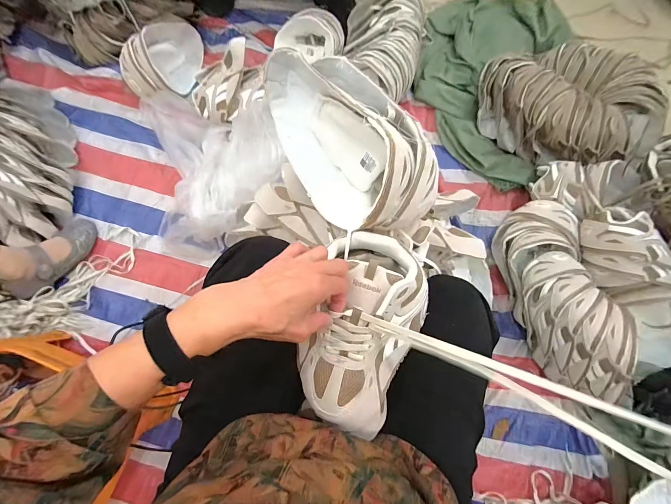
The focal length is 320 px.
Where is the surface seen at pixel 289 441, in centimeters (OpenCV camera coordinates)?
(-4.7, 19.4, 32.4)

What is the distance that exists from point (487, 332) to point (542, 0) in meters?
1.140

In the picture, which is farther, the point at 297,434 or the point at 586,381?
the point at 586,381

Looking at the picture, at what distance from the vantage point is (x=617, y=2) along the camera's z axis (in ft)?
3.898

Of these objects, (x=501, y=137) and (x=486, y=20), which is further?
(x=486, y=20)

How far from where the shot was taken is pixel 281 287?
0.298 m

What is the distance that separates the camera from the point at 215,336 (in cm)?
26.3

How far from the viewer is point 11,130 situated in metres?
0.802

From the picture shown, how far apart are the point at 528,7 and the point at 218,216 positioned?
113.8 cm

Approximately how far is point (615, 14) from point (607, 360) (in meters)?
1.320

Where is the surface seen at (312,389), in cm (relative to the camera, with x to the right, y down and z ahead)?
(-2.9, 16.8, 38.9)

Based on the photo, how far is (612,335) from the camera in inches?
25.16

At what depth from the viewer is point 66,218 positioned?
2.748 ft

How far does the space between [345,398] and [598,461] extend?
754 mm

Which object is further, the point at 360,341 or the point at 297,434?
the point at 360,341

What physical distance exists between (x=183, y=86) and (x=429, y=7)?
0.886 m

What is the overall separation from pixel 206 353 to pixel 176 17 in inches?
45.06

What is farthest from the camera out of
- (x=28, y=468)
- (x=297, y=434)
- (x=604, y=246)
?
(x=604, y=246)

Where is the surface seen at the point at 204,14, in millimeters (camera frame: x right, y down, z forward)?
(-433, -784, 1047)

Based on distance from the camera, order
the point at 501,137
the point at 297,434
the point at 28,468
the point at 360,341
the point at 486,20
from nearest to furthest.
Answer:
the point at 28,468 < the point at 297,434 < the point at 360,341 < the point at 501,137 < the point at 486,20

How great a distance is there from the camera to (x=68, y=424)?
22.7 cm

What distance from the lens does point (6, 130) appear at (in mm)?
789

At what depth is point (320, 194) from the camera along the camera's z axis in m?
0.445
